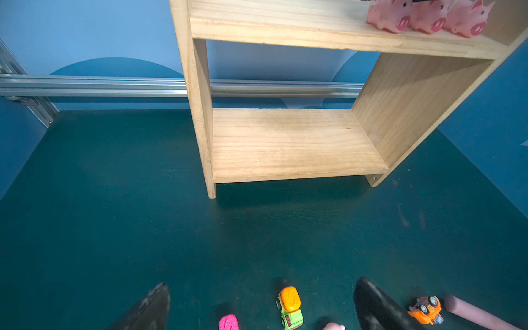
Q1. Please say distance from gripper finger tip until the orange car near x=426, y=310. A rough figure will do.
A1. Around 36 cm to the orange car near x=426, y=310.

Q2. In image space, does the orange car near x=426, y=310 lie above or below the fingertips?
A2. In the 2D image, the orange car near x=426, y=310 is below the fingertips.

